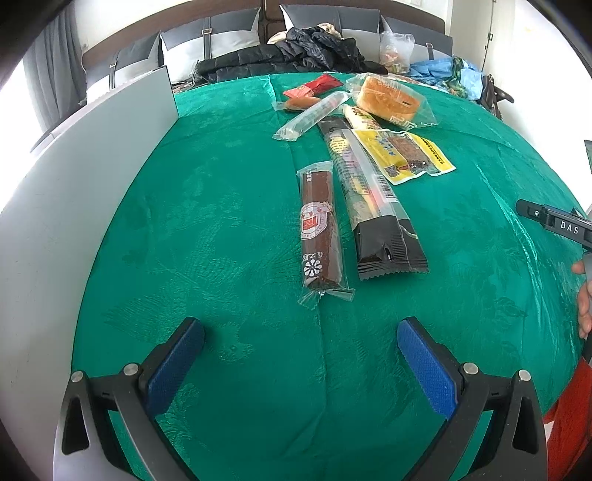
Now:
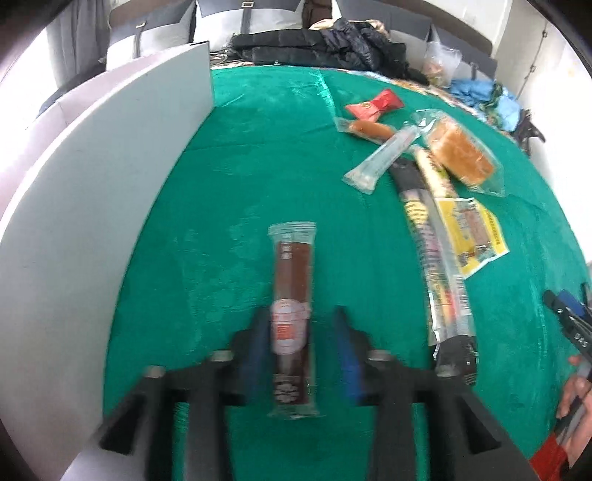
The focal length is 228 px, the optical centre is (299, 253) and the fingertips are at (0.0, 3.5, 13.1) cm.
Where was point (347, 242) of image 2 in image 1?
[270, 173]
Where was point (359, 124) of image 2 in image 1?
[292, 101]
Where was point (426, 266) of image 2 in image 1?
[341, 172]
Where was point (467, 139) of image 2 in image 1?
[381, 81]
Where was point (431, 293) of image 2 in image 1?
[348, 189]
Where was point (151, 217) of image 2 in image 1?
[128, 191]
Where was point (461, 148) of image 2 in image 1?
[380, 92]
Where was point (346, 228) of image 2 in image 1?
[270, 165]
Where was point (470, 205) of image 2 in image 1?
[400, 135]
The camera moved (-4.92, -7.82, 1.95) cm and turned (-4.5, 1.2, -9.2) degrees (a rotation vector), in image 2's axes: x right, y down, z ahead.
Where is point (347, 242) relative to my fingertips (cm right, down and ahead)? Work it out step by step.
Same point in image 1: (270, 173)
Lens distortion: small
With the camera's turn undone = (270, 173) rotated by (4.5, -1.2, 9.2) degrees = (279, 148)
Disparity in y = 148 - 242 = -94 px
Pixels from centre = 148 - 253 = -105 px
Depth = (focal length × move down - pixels from centre × move ahead) / disparity = (228 × (-7.82) - (-105) × 1.95) / (-94) = (-1782.96 - (-204.75)) / (-94) = -1578.21 / (-94) = 16.8 cm
Right of the camera = (x - centre x) × depth / focal length = (347 - 299) × 16.8 / 228 = 3.5 cm
Down from the camera = (y - centre y) × depth / focal length = (242 - 253) × 16.8 / 228 = -0.8 cm
Offset = (right, down, depth) - fingertips = (3.5, -0.8, 16.8) - (0.0, 3.5, 13.1) = (3.5, -4.3, 3.7) cm
If I closed now, would that point be between the fingertips? no
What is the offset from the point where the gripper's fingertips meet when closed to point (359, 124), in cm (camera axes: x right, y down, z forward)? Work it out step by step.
Same point in image 1: (292, 101)
Lens distortion: too large to triangulate
Depth ≈ 22.1 cm
Right of the camera ≈ 6.9 cm
Down from the camera ≈ -14.6 cm
Offset = (right, down, depth) - fingertips = (6.9, -14.6, 22.1) - (0.0, 3.5, 13.1) = (6.9, -18.1, 9.0) cm
If I closed now, would that point be between the fingertips? no
